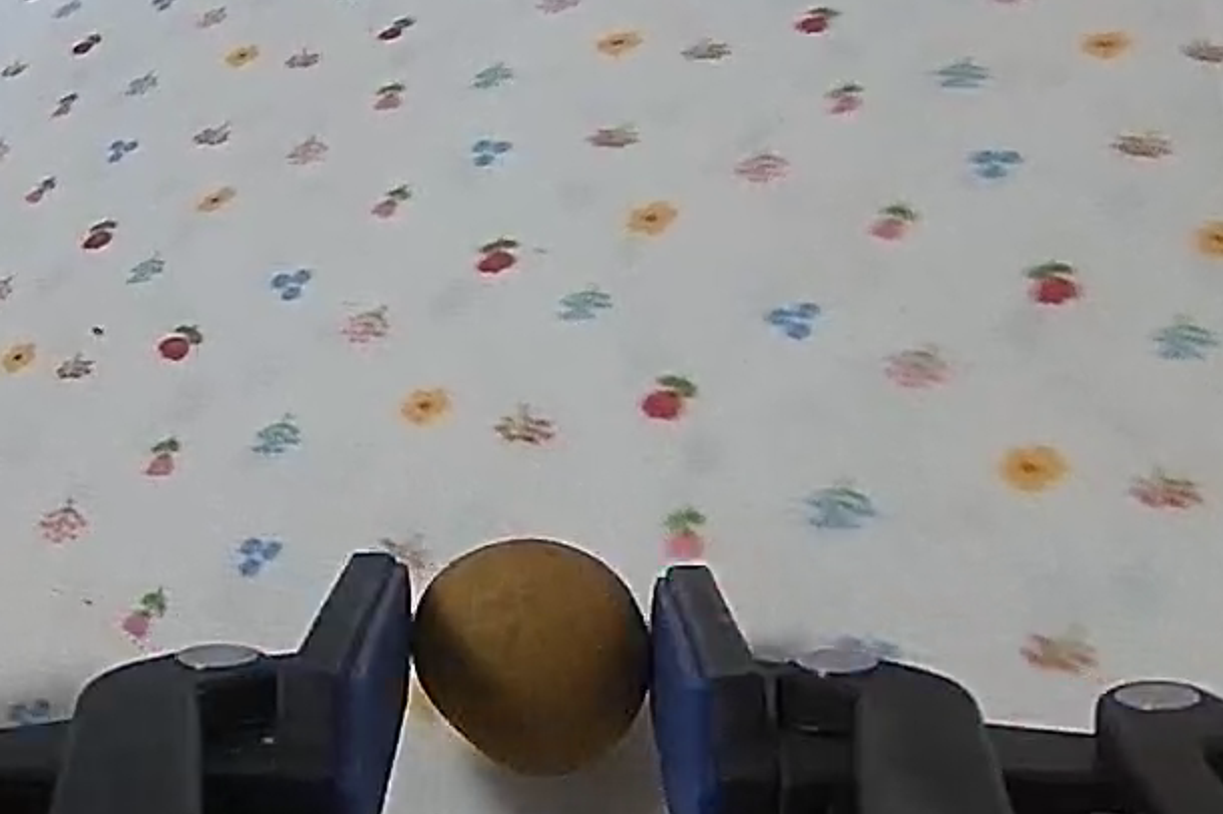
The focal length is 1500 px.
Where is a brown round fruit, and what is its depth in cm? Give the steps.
Pixel: (524, 646)
Endpoints: (456, 728), (610, 574)
Size in the image = sqrt((610 - 456)^2 + (728 - 574)^2) = 218 px
Physical size: about 2.0 cm
Depth = focal length * physical size / size in the image = 1500 * 2.0 / 218 = 13.8 cm
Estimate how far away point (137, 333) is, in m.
0.26
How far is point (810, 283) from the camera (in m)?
0.22
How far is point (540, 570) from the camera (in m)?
0.14
